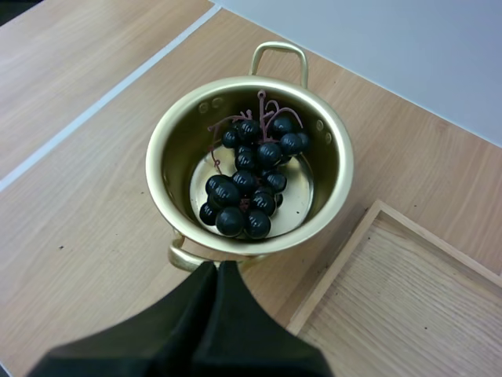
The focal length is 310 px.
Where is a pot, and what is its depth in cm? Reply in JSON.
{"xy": [180, 165], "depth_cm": 28.9}
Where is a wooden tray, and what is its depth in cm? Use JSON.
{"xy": [403, 305], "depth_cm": 25.0}
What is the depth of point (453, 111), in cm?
33.1
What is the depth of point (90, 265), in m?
0.279
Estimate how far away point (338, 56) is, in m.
0.374
